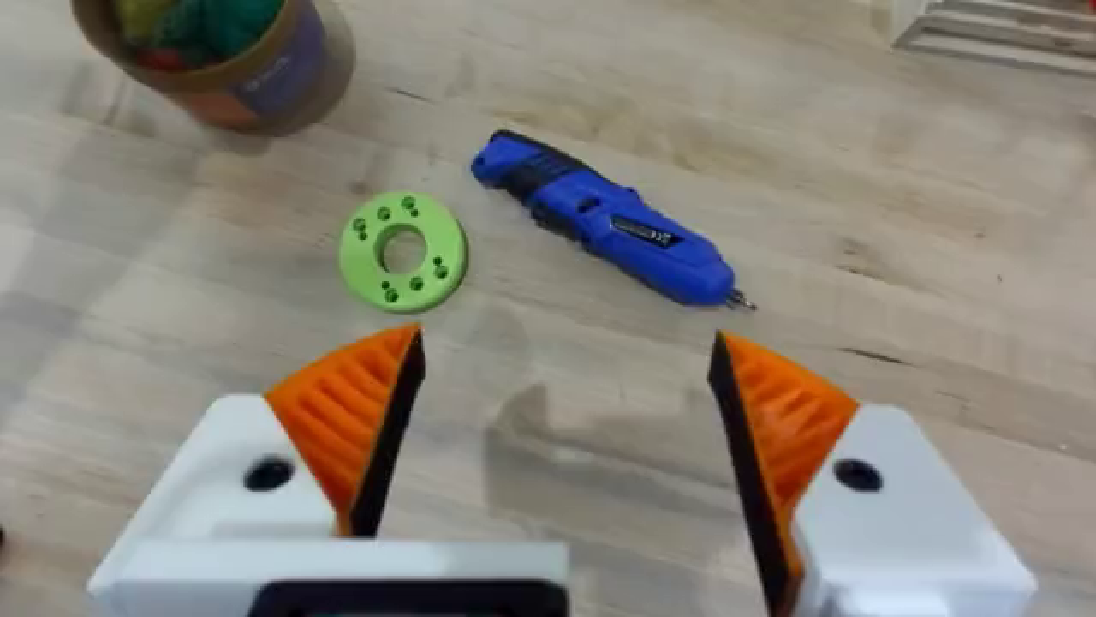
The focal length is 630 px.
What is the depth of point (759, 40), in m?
0.43
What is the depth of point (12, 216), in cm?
40.9
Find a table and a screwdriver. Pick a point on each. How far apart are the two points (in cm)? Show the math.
Table: at (959, 257), depth ≈ 40.6 cm
Screwdriver: at (610, 218), depth ≈ 36.9 cm
Offset in the image plane ≈ 23.1 cm
Depth offset = 40.6 − 36.9 = 3.7 cm
Total distance = √(offset in the image plane² + depth offset²) = √(23.1² + 3.7²) = 23.4 cm
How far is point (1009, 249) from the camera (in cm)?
40.8
